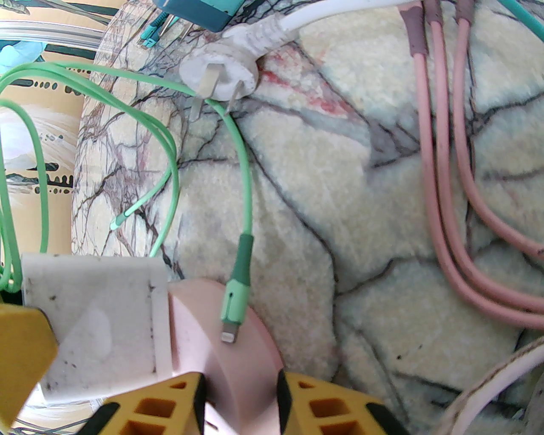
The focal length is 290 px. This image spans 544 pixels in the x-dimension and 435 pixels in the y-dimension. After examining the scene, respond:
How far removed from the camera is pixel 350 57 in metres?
0.08

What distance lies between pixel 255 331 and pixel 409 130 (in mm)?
87

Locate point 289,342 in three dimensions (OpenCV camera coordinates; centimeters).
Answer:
(1.6, 4.6, 10.0)

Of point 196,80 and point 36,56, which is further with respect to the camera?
point 36,56

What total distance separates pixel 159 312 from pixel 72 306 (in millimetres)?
34

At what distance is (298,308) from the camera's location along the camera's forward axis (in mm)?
98

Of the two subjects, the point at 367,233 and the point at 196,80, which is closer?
the point at 367,233

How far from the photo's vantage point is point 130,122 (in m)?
0.22

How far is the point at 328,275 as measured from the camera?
0.09m

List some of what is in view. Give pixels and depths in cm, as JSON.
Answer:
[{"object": "pink socket", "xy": [221, 340], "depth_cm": 9.0}]

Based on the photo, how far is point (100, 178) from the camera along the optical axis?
0.28 meters

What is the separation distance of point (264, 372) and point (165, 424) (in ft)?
0.15

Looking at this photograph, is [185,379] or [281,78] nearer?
[185,379]

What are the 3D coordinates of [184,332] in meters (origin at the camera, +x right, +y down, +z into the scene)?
(-0.023, 0.041, 0.098)

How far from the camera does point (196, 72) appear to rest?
3.97 inches

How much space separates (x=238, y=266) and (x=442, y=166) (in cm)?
7.1

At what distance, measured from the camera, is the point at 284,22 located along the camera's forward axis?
0.08 m

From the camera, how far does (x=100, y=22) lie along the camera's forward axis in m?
0.40
